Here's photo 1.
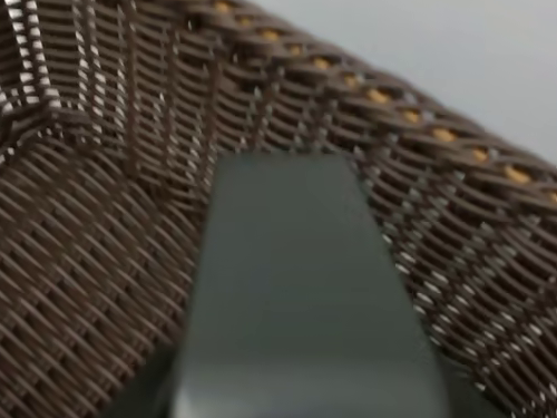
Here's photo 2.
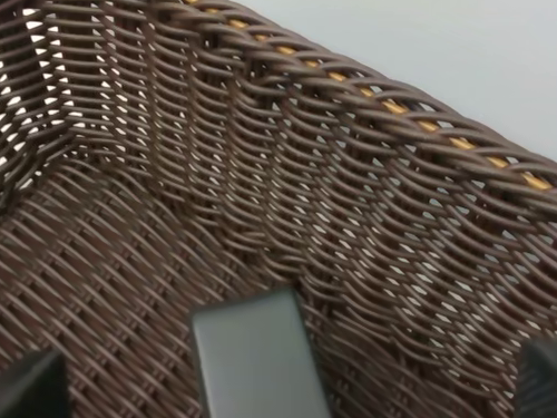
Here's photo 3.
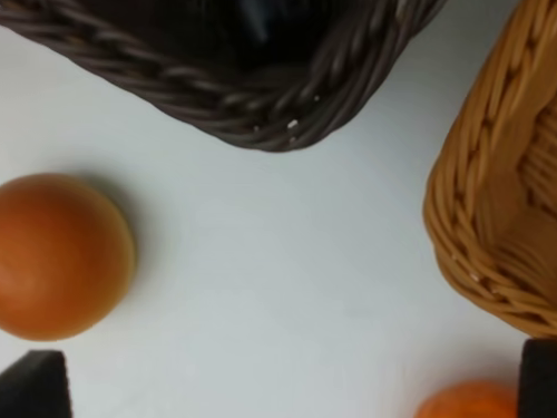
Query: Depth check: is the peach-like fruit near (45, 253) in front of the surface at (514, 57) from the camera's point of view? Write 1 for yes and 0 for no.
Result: 0
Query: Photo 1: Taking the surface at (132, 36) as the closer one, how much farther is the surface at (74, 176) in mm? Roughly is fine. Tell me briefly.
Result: 41 mm, approximately.
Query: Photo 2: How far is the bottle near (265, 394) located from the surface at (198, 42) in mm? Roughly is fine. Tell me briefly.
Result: Looks like 121 mm.
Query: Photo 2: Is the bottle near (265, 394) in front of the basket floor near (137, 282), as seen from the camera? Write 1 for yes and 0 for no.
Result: 1
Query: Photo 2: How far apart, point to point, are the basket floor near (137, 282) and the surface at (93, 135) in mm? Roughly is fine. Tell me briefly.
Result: Estimated: 71 mm.
